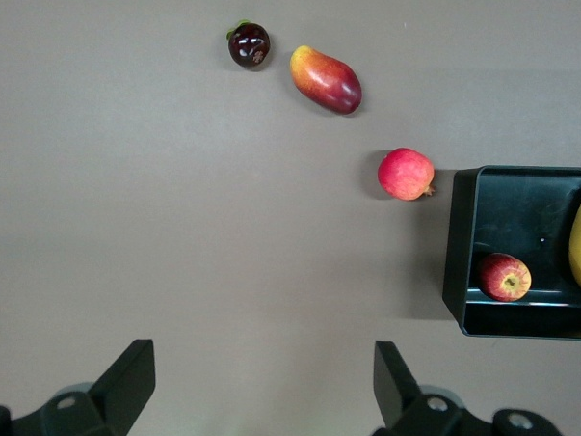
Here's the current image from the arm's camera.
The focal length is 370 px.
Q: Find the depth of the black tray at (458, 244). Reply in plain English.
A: Seen from the camera, the black tray at (458, 244) lies at a depth of 55.9cm.
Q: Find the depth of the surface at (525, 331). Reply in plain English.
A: Seen from the camera, the surface at (525, 331) lies at a depth of 54.2cm.
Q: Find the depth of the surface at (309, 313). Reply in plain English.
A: Seen from the camera, the surface at (309, 313) lies at a depth of 64.2cm.
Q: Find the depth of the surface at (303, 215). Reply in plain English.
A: Seen from the camera, the surface at (303, 215) lies at a depth of 61.3cm.
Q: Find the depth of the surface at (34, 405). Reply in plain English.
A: Seen from the camera, the surface at (34, 405) lies at a depth of 69.2cm.
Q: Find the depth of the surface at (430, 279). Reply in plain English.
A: Seen from the camera, the surface at (430, 279) lies at a depth of 62.6cm.
